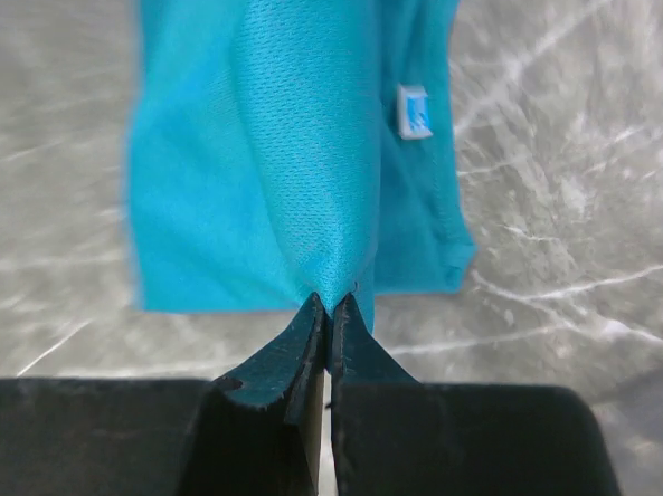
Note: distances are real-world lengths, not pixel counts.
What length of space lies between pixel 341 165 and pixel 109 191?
0.691 ft

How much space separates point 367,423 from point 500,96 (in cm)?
24.2

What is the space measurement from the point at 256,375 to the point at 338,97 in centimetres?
8.4

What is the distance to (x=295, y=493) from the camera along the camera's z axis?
72mm

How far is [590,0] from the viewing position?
22.1 centimetres

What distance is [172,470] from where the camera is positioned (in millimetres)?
30

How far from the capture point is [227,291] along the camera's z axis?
25.8 centimetres

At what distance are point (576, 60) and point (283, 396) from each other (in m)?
0.243

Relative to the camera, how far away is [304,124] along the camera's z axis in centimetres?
12.8

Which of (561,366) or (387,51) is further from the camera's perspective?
(561,366)

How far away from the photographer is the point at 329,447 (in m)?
0.051

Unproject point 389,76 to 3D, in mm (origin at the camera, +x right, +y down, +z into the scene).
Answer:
(30, -89, 227)

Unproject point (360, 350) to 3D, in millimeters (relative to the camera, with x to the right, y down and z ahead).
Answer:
(6, 22, 94)

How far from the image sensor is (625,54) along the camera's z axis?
22.2 cm

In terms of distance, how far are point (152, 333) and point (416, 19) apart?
24.7 centimetres

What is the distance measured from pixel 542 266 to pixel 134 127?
24.9 centimetres

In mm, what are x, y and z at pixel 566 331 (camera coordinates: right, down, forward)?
(134, 48, 244)

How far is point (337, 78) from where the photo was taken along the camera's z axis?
0.128 meters

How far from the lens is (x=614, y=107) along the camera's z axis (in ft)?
0.741

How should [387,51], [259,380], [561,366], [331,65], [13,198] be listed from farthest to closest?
[13,198]
[561,366]
[387,51]
[331,65]
[259,380]

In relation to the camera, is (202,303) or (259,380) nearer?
(259,380)

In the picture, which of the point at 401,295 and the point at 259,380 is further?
the point at 401,295

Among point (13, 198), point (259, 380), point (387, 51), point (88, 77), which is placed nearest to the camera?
point (259, 380)
